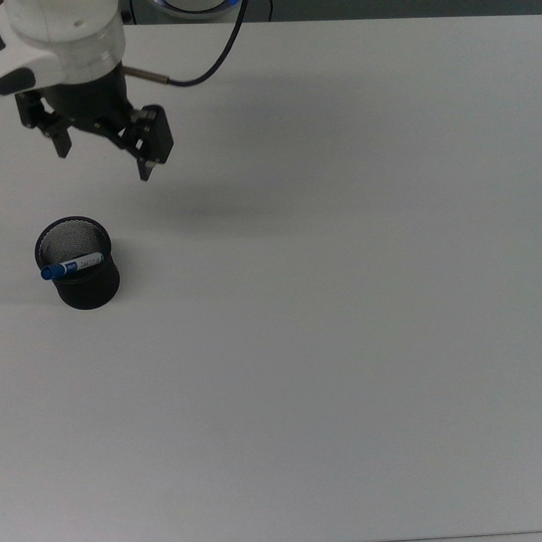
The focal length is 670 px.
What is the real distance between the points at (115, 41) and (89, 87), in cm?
4.8
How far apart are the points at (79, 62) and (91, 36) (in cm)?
2.6
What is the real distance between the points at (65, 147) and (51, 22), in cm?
23.3
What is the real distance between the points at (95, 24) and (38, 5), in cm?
4.5
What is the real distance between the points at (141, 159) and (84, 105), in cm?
10.1
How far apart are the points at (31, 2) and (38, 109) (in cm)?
21.2
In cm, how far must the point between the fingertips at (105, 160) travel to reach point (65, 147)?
4.4
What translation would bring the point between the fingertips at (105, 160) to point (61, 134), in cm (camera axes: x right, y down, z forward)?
-4.1, -2.4, -2.3
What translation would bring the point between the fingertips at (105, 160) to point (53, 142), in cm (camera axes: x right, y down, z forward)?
-5.2, -1.7, -1.5
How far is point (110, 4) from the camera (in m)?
0.515
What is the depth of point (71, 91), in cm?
56.8
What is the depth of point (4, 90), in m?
0.533
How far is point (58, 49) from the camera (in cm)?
51.4
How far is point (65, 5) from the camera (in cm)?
48.4
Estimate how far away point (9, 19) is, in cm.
51.5
